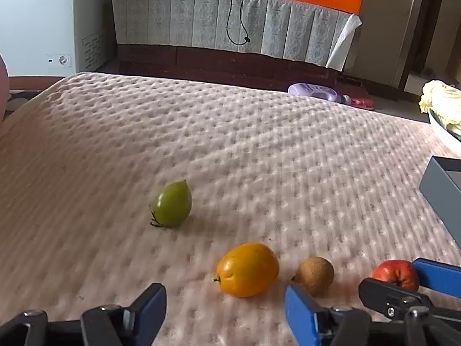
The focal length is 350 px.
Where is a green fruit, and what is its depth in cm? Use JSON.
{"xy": [172, 209], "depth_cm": 24.7}
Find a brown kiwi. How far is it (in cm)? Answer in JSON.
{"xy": [314, 275], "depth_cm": 21.3}
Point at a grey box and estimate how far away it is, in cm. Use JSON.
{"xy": [457, 198], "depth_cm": 27.5}
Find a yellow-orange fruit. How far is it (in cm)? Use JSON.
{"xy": [247, 269], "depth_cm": 20.4}
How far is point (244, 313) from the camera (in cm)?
20.7
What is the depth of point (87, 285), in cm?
20.7
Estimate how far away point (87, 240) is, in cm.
23.5
